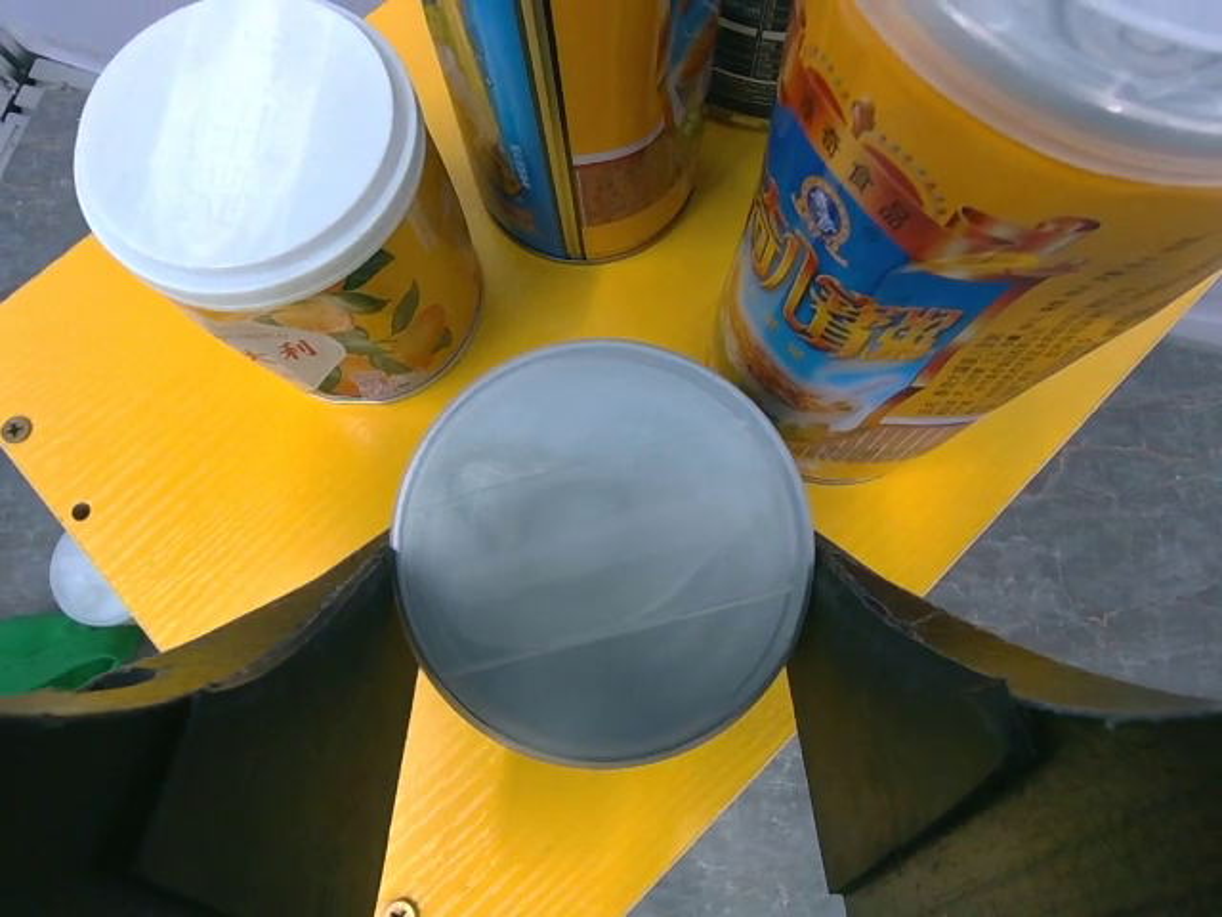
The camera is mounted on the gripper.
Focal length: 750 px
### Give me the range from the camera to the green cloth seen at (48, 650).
approx. 49.0 cm

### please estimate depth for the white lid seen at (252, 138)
approx. 13.7 cm

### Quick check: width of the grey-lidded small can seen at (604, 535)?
approx. 6.6 cm

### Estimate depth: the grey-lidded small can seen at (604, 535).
approx. 11.8 cm

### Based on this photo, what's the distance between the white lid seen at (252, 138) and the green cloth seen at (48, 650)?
approx. 50.4 cm

